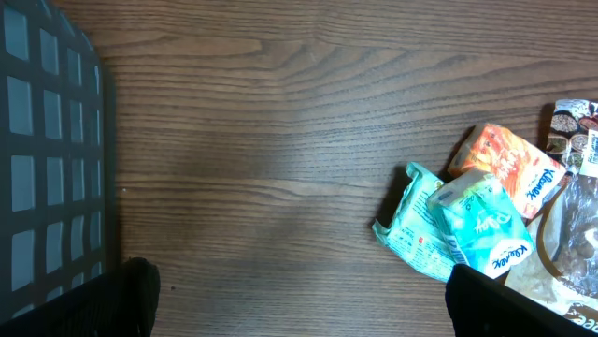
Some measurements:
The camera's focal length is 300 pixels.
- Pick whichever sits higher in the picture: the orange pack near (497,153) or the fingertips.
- In the picture, the orange pack near (497,153) appears higher than the fingertips.
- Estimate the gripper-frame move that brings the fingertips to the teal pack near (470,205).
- Go 12.4 cm right, 4.8 cm down and 11.5 cm forward.
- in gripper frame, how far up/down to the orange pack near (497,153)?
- Move the gripper 2.6 cm down.
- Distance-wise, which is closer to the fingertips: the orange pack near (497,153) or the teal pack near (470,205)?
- The teal pack is the closer one.
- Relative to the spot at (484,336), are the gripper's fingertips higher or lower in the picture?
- In the picture, the gripper's fingertips appear higher than the spot at (484,336).
